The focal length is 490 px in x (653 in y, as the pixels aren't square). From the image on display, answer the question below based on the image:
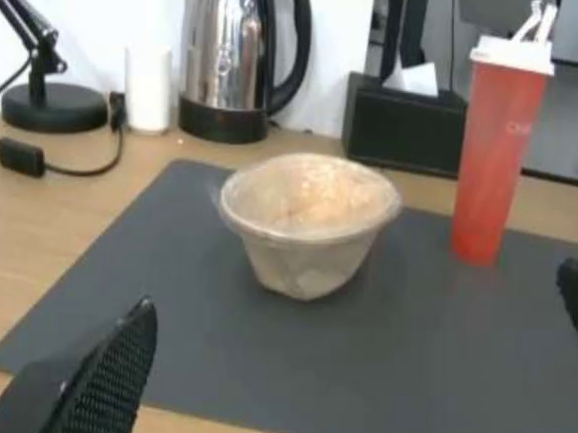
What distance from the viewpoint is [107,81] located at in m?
0.945

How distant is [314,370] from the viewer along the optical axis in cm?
37.2

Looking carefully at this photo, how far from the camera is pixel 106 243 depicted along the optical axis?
1.595ft

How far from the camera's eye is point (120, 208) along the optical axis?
1.836 feet

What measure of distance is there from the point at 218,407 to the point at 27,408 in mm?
257

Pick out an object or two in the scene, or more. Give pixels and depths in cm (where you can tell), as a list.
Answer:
- shallow beige bowl [307,223]
- red lidded drink cup [496,156]: 51.7 cm

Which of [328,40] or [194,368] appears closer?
[194,368]

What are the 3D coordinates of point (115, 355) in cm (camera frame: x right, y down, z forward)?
(-3.5, 2.1, 10.0)

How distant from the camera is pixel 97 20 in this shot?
35.99 inches

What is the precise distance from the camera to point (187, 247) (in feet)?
1.641

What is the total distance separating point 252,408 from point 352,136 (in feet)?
1.674

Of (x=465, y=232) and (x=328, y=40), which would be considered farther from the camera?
(x=328, y=40)

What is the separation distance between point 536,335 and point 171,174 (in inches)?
18.03

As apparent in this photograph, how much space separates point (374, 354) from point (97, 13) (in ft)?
2.463

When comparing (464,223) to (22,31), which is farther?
(22,31)

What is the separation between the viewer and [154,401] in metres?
0.328

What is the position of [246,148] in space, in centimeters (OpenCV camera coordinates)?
(-6.7, -8.0, 79.2)

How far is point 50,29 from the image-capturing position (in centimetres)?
73.9
